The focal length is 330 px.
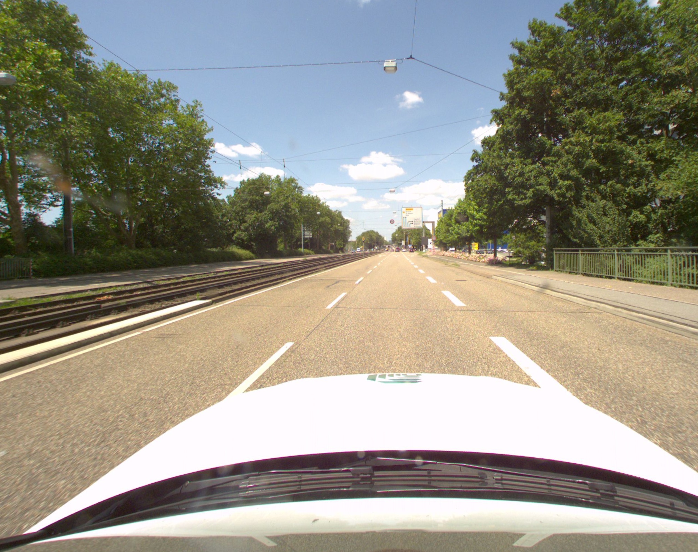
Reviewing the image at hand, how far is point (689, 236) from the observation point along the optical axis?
12696 millimetres

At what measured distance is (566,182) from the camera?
46.9 feet

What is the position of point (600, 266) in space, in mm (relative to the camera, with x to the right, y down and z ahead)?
(10535, -366, 12826)

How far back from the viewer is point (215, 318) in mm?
7443

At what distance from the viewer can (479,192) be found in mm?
20260

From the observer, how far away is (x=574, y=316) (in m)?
6.36

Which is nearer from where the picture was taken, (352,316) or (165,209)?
(352,316)

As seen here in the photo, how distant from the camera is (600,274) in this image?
1306cm

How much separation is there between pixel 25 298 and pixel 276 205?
46417 mm

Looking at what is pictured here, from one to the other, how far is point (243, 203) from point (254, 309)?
165ft

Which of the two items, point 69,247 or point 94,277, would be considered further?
point 69,247

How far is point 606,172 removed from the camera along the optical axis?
14067mm

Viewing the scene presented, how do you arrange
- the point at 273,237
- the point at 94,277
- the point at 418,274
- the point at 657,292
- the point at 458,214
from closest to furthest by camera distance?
the point at 657,292, the point at 418,274, the point at 94,277, the point at 458,214, the point at 273,237

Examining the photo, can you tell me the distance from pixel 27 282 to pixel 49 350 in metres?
17.2

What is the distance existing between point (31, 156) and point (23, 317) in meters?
23.8

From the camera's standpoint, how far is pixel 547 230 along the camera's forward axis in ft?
61.1

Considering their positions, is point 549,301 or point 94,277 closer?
point 549,301

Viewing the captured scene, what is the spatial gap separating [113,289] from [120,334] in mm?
10034

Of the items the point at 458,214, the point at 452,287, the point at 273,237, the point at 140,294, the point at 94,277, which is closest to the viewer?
the point at 452,287

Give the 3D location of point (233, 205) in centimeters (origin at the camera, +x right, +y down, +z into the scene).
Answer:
(-1837, -1147, 5671)

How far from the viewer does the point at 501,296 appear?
916cm

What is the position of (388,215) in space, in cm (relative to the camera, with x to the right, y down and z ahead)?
(688, -995, 5477)

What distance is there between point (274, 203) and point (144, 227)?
924 inches
